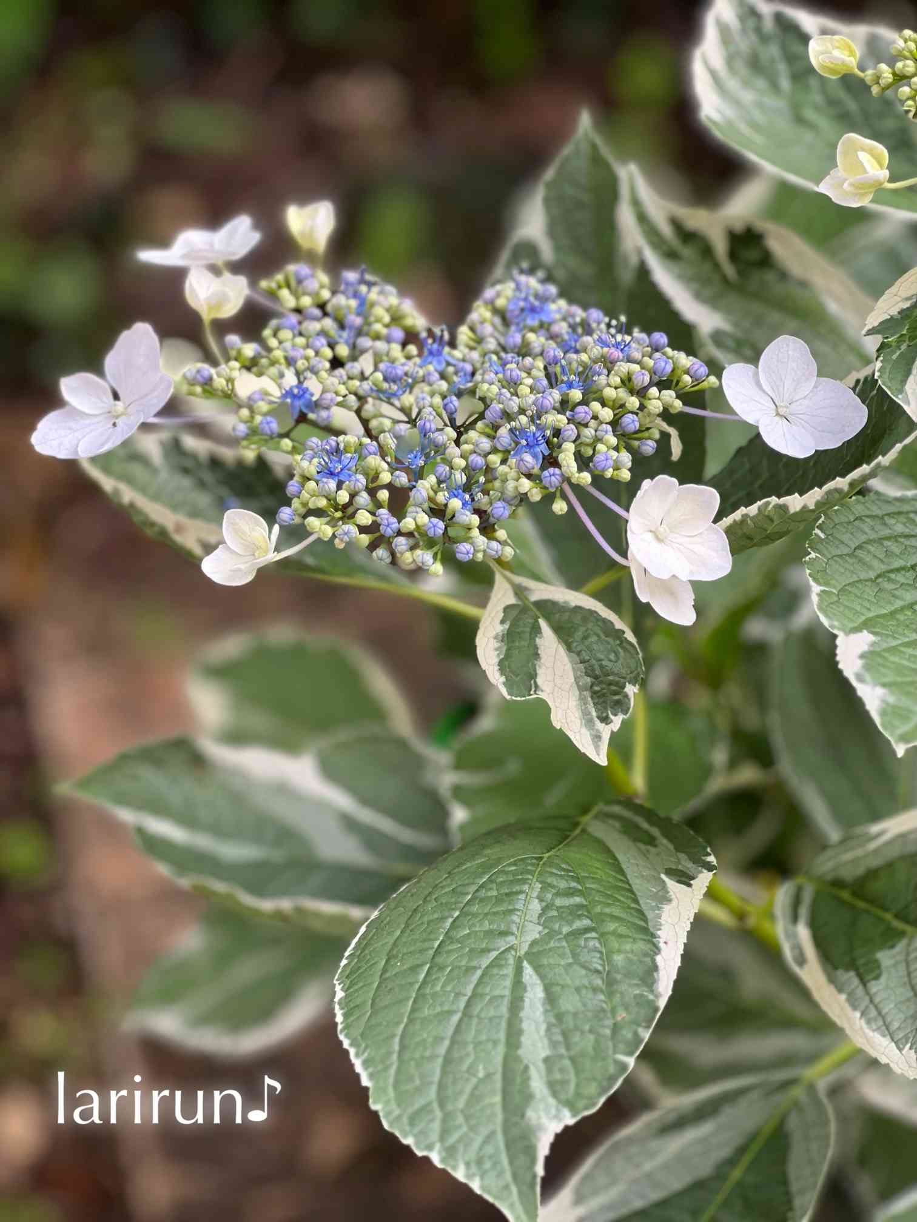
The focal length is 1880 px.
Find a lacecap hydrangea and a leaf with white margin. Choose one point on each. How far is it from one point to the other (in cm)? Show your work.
Lacecap hydrangea: at (440, 410), depth ≈ 31.2 cm
Leaf with white margin: at (280, 819), depth ≈ 42.9 cm
Offset across the image ≈ 8.9 cm
Depth offset = 42.9 - 31.2 = 11.7 cm
Total distance = √(offset across the image² + depth offset²) = √(8.9² + 11.7²) = 14.7 cm
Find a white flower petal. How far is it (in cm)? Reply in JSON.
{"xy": [81, 433], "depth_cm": 32.7}
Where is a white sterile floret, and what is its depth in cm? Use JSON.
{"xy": [794, 400], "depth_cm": 30.7}
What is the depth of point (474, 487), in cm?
30.6
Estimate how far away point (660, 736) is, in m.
0.411
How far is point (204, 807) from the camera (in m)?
0.419
